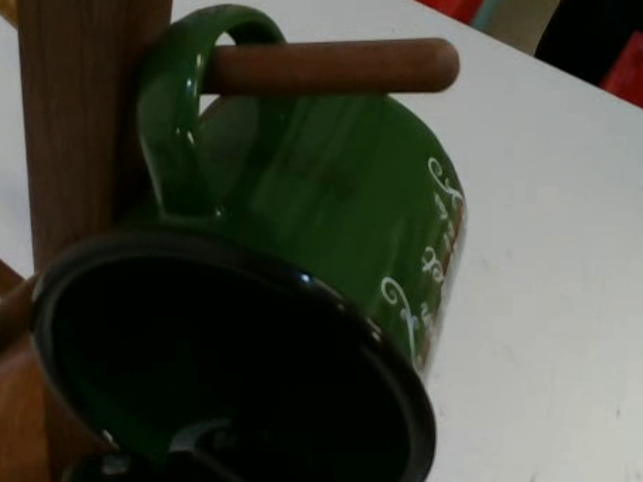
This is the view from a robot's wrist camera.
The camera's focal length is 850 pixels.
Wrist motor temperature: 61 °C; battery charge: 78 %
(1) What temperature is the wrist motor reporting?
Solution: The wrist motor is reporting 61 °C.
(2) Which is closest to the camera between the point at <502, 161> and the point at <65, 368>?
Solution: The point at <65, 368>.
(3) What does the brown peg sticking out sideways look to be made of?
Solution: Brown wood.
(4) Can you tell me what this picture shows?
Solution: A green mug with a dark rim hangs by its handle from a wooden peg on a stand, with a white surface behind it.
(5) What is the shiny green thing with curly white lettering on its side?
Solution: It is a mug.
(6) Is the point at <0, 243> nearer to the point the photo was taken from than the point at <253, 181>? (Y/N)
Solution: N.
